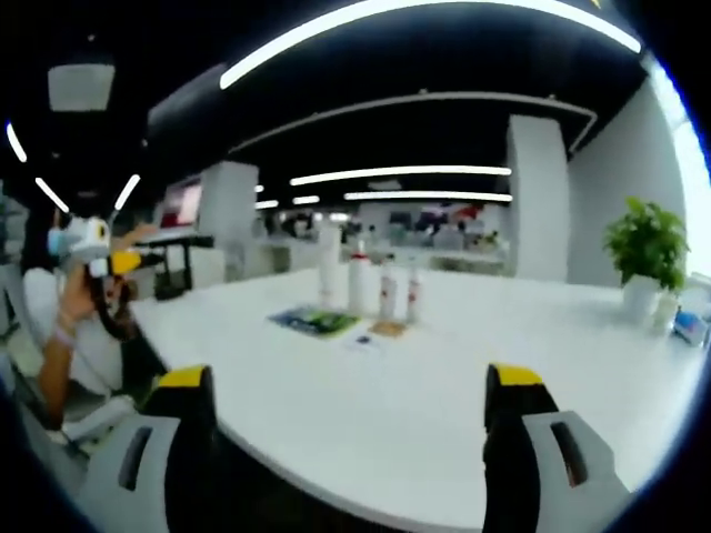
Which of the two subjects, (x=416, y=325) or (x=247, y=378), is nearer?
(x=247, y=378)

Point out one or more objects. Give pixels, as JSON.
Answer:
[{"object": "potted plant", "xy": [647, 250]}]

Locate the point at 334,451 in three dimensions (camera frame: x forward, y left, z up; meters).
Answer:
(0.150, 0.014, -0.150)

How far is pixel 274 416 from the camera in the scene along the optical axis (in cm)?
18.6

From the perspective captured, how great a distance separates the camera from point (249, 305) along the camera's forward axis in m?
0.529

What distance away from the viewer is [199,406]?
65 millimetres

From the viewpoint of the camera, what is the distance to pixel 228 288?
696mm

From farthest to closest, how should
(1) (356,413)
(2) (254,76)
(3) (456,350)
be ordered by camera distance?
(2) (254,76) > (3) (456,350) > (1) (356,413)

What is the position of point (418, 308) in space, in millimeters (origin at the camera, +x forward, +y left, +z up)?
(452, -130, -81)

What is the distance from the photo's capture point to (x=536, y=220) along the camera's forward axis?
6.803 feet

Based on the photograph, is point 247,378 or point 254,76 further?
point 254,76

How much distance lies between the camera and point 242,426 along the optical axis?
0.163 meters

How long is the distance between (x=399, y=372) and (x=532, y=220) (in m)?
2.798

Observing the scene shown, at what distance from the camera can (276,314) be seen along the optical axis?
481 mm

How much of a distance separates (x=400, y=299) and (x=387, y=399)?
1.366 ft

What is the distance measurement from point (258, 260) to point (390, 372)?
360.8cm

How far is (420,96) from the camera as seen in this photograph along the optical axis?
2.185 m

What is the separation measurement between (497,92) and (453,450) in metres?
3.143
